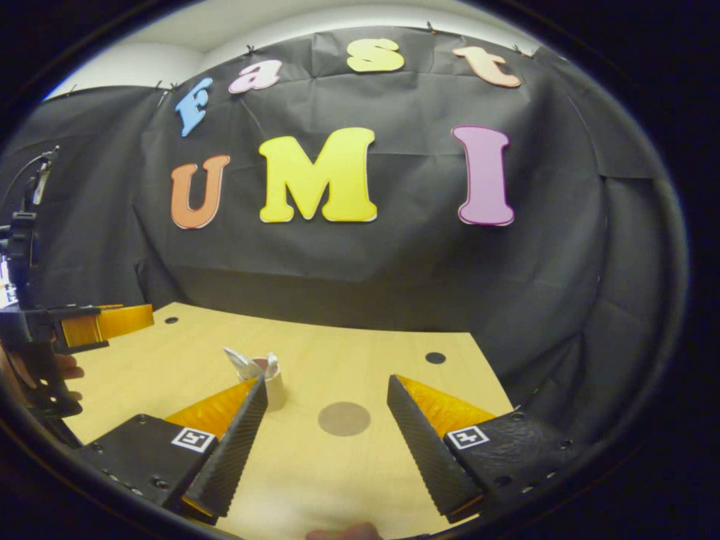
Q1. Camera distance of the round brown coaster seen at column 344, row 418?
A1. about 364 mm

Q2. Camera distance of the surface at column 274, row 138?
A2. about 660 mm

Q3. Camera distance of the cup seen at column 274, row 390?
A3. about 362 mm

